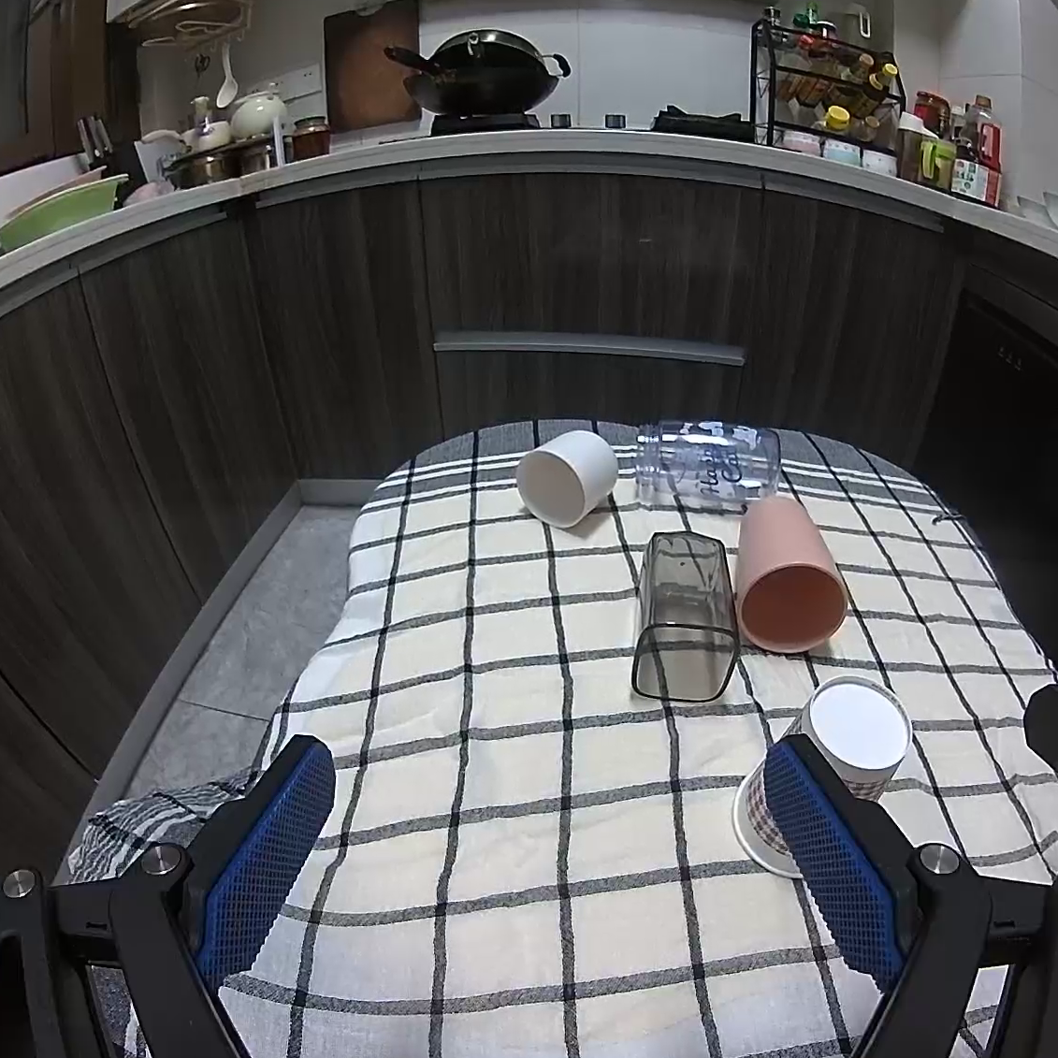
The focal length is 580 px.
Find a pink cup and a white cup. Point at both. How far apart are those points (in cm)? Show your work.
Pink cup: pixel (791, 592), depth ≈ 37.5 cm
White cup: pixel (568, 473), depth ≈ 43.8 cm
Gap in the image plane ≈ 17.9 cm
Depth gap = 43.8 − 37.5 = 6.3 cm
Distance = √(gap in the image plane² + depth gap²) = √(17.9² + 6.3²) = 19.0 cm
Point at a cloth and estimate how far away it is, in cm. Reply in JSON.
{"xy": [527, 947], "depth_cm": 23.3}
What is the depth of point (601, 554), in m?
0.451
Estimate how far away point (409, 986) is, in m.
0.211
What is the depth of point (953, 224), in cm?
69.4
